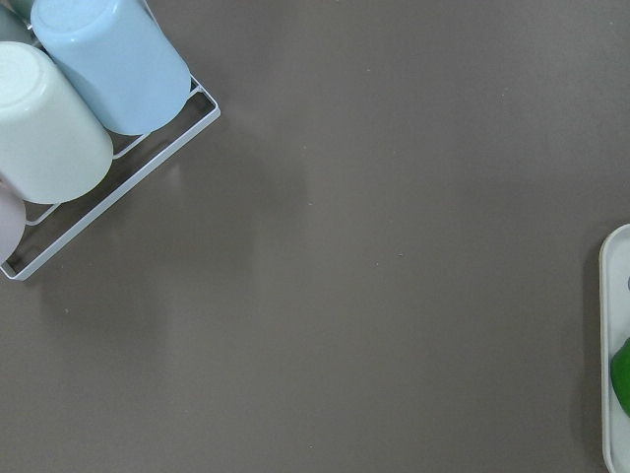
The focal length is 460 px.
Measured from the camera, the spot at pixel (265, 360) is 38 centimetres away.
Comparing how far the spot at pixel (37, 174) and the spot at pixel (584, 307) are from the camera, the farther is the spot at pixel (584, 307).
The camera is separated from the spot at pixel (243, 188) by 40 centimetres.
